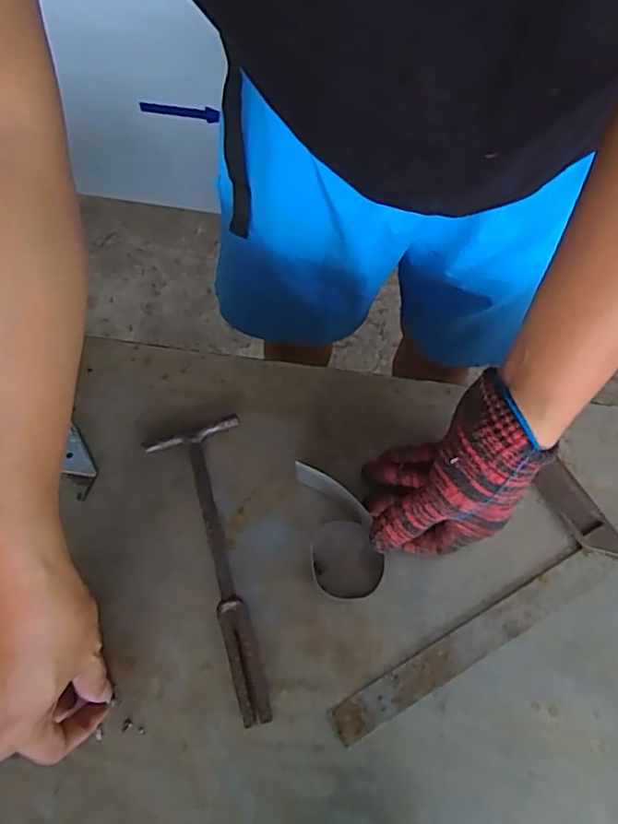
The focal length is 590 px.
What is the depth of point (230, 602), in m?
0.439
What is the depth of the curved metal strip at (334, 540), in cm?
44.8
